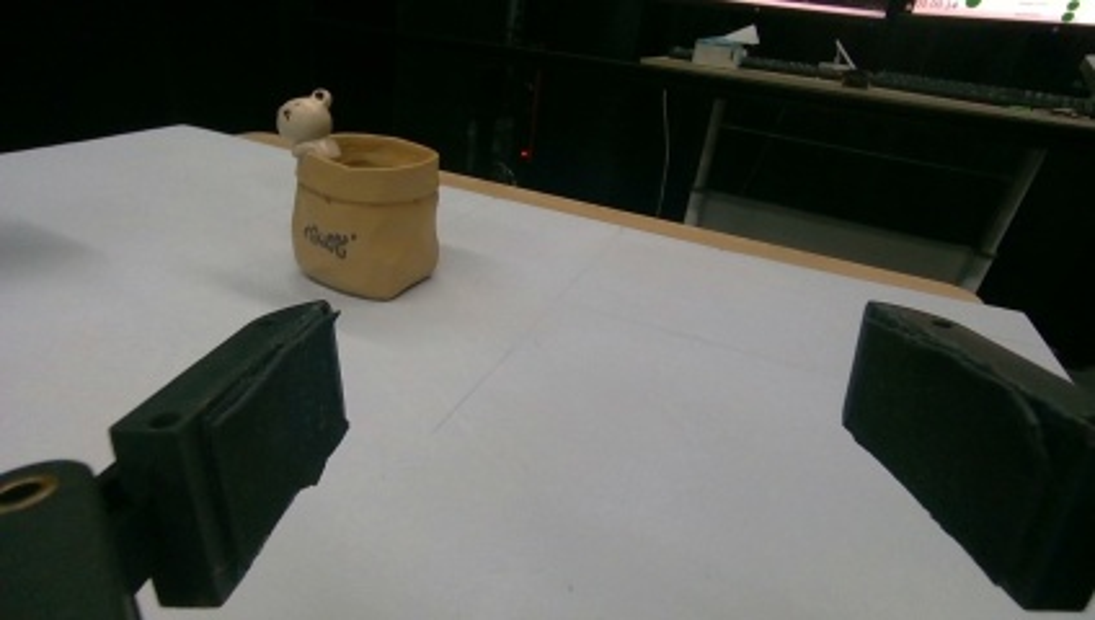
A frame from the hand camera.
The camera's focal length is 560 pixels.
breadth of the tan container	79 millimeters
